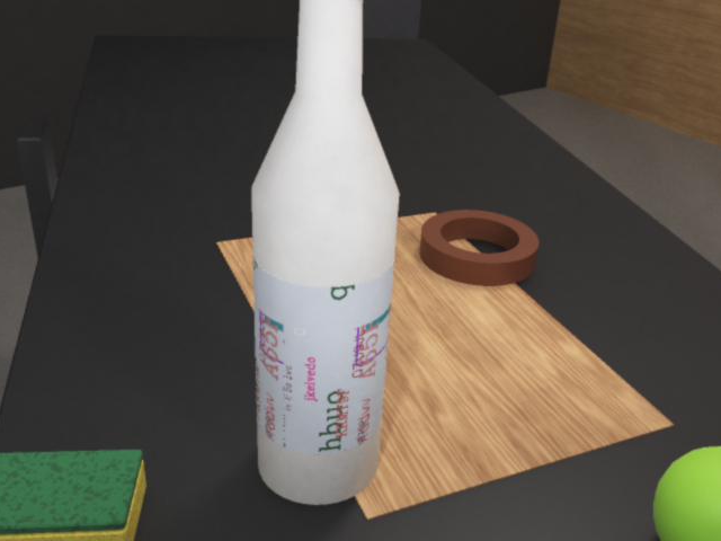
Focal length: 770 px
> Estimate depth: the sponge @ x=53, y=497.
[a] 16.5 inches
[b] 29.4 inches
[a] 16.5 inches
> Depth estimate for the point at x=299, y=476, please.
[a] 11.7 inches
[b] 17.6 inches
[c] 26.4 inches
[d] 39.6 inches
[b] 17.6 inches
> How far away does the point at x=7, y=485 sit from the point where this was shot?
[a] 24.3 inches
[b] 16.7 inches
[b] 16.7 inches
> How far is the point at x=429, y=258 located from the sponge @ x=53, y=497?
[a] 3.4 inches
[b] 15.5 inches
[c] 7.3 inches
[b] 15.5 inches
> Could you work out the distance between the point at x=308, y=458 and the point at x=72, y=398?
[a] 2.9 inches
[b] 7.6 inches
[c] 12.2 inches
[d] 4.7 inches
[b] 7.6 inches
